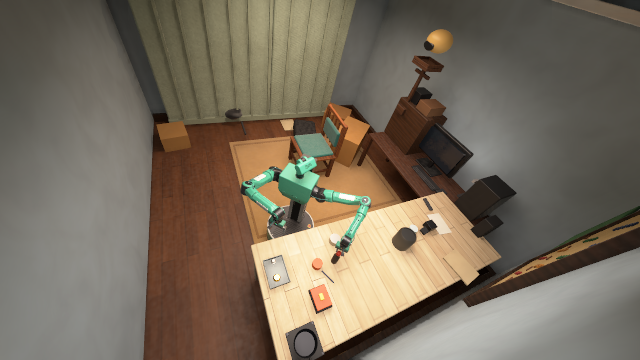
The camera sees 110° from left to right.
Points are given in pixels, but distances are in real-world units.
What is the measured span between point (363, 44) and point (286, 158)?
8.866 feet

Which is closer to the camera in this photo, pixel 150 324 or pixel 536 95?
pixel 150 324

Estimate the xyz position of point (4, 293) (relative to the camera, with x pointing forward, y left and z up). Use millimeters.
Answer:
(904, 1269, -456)

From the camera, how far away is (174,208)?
9.464 feet

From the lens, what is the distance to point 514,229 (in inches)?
110.06

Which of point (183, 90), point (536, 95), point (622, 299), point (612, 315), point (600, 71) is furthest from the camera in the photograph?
point (183, 90)

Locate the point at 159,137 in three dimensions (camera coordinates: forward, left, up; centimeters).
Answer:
(363.2, 259.4, 68.7)

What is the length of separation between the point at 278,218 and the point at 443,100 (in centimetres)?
313.1

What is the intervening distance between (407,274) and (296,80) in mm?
3583

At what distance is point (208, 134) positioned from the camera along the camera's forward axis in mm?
3903

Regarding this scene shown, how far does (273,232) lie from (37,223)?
70.70 inches

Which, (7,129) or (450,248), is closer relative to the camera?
(7,129)

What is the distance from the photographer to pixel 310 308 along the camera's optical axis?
5.765 ft

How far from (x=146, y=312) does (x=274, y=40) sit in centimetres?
378.4

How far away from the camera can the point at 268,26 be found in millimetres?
3296

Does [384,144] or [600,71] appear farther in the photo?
[384,144]

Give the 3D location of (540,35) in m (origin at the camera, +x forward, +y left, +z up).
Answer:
(2.290, -2.247, 1.472)

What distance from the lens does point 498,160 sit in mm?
2824

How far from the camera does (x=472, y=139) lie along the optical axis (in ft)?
10.052

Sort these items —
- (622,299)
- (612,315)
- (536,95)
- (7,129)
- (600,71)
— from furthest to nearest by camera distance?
(536,95) > (600,71) > (7,129) > (622,299) > (612,315)

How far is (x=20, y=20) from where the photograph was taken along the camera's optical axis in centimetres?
126.4

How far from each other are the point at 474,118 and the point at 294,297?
3107 millimetres

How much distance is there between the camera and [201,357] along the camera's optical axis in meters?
2.009
